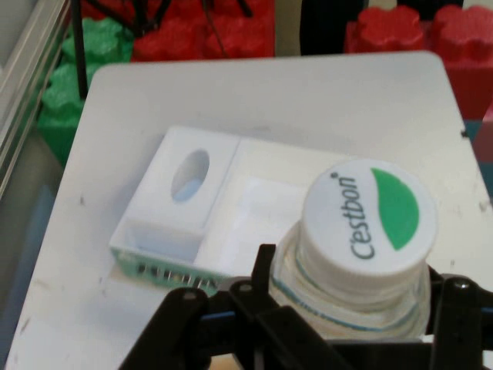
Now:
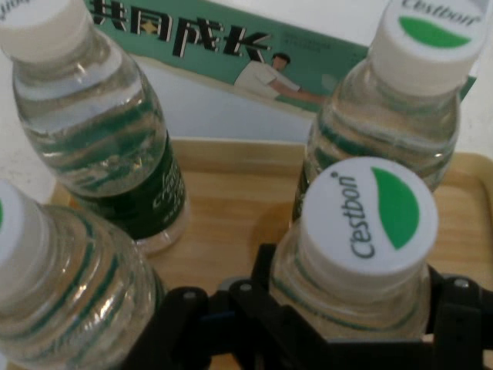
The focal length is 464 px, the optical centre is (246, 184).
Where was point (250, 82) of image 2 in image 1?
hidden
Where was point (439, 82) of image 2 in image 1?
out of view
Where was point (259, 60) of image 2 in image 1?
hidden
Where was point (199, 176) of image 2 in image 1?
out of view
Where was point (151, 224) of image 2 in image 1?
out of view
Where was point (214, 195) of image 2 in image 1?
out of view
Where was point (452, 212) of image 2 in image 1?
out of view
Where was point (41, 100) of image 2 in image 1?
out of view
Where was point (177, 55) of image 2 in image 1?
hidden
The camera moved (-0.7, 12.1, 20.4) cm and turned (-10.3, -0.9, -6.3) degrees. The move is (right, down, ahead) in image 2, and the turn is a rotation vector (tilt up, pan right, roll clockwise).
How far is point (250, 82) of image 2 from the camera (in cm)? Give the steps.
Same point in image 1: hidden, so can't triangulate
Estimated depth ≈ 35.9 cm
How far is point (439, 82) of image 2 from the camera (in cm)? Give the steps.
Same point in image 1: out of view, so can't triangulate
Estimated depth ≈ 15.0 cm
